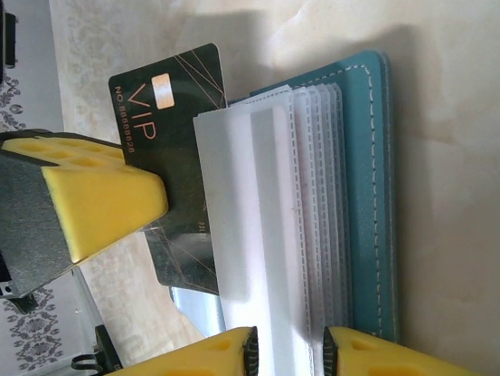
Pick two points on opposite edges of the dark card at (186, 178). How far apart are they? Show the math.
Real span ≈ 8.4 cm
Edge pixels: (161, 61), (211, 293)
Span in pixels = √((211 - 161)² + (293 - 61)²) = 237 px
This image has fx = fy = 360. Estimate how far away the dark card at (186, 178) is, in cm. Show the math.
Depth = focal length × real span / span in pixels = 360 × 8.4 / 237 = 12.8 cm
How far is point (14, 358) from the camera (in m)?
0.647
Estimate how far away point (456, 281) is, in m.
0.078
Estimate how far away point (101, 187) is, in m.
0.125
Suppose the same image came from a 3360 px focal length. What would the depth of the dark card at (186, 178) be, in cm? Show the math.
Depth = focal length × real span / span in pixels = 3360 × 8.4 / 237 = 119.1 cm
